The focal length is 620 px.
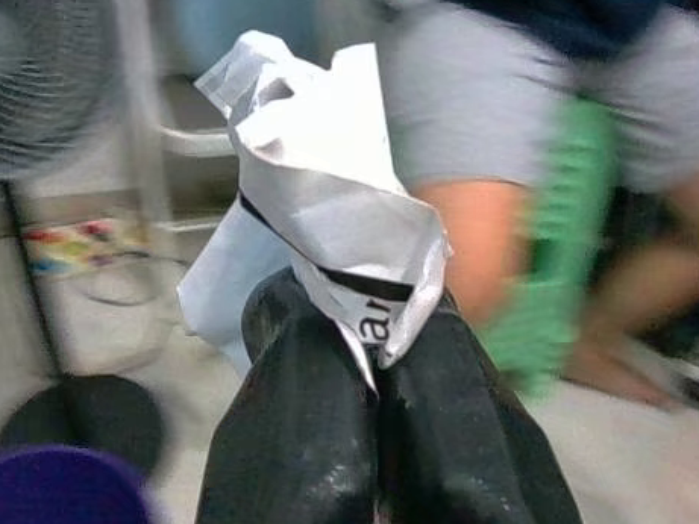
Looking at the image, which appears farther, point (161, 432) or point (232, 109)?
point (161, 432)

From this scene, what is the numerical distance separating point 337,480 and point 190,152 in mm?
1004

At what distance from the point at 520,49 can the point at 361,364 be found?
0.699 m

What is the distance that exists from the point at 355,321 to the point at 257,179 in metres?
0.019

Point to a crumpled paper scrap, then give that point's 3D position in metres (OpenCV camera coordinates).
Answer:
[314, 230], at (-0.004, -0.003, 0.067)

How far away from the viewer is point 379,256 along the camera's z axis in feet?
0.224

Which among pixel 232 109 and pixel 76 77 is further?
pixel 76 77

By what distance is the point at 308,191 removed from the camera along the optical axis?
0.066 meters

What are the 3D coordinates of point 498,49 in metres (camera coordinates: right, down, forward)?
(0.160, -0.231, 0.685)

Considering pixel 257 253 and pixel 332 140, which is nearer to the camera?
pixel 332 140

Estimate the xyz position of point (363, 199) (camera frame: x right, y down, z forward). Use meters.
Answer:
(0.001, -0.007, 0.067)

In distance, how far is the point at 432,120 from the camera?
66.5 cm

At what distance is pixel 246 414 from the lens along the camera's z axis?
62 millimetres

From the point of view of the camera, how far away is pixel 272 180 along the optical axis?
0.218ft

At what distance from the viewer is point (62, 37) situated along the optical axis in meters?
0.534

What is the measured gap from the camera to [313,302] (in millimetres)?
71

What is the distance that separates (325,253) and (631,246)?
0.981 m

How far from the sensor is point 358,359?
0.067 m
